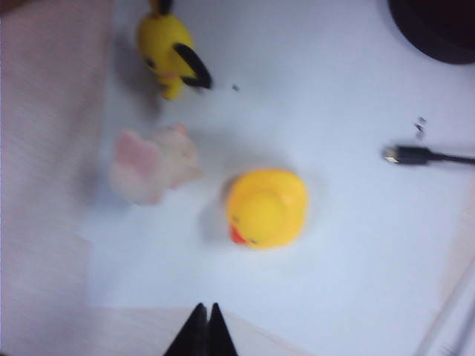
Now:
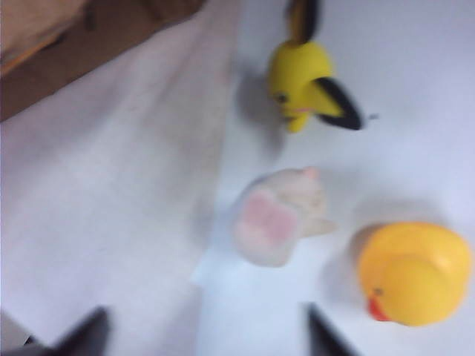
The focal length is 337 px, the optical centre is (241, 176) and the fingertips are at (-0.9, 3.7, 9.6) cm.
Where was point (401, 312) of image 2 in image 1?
[251, 231]
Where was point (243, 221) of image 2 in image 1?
[116, 162]
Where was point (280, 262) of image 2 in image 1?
[154, 199]
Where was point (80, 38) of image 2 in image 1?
out of view
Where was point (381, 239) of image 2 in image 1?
[240, 182]
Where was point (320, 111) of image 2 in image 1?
[181, 74]
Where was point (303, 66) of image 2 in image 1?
[163, 35]
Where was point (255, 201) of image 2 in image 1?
[122, 141]
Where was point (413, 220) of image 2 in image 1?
[267, 168]
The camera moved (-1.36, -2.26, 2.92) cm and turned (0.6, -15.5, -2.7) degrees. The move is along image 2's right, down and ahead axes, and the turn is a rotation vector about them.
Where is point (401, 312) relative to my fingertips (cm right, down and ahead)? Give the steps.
Match in image 1: (251, 231)
Lens distortion: small
Corrected for the turn = (251, 231) rotated by (-0.6, 15.5, 2.7) degrees = (342, 240)
Parallax in y = 240 - 312 = -72 px
Pixels from centre = 240 - 176 = 64 px
Depth = (focal length * move down - pixels from centre * move ahead) / parallax = (337 * (-2.26) - 64 * 2.92) / (-72) = (-761.62 - 186.88) / (-72) = -948.5 / (-72) = 13.2 cm
Right of the camera = (x - centre x) * depth / focal length = (401 - 241) * 13.2 / 337 = 6.3 cm
Down from the camera = (y - centre y) * depth / focal length = (312 - 176) * 13.2 / 337 = 5.3 cm
From the fingertips = (right, down, depth) - fingertips = (6.3, 5.3, 13.2) - (-0.9, 3.7, 9.6) = (7.2, 1.6, 3.6) cm
Between the fingers? no
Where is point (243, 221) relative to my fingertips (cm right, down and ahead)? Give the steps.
Match in image 1: (116, 162)
Lens distortion: small
Corrected for the turn = (116, 162) rotated by (-0.6, 15.5, 2.7) degrees = (213, 163)
Parallax in y = 163 - 221 = -58 px
Pixels from centre = 163 - 176 = -13 px
Depth = (focal length * move down - pixels from centre * move ahead) / parallax = (337 * (-2.26) - (-13) * 2.92) / (-58) = (-761.62 - (-37.96)) / (-58) = -723.66 / (-58) = 12.5 cm
Right of the camera = (x - centre x) * depth / focal length = (243 - 241) * 12.5 / 337 = 0.1 cm
Down from the camera = (y - centre y) * depth / focal length = (221 - 176) * 12.5 / 337 = 1.7 cm
From the fingertips = (right, down, depth) - fingertips = (0.1, 1.7, 12.5) - (-0.9, 3.7, 9.6) = (1.0, -2.0, 2.9) cm
Between the fingers? no
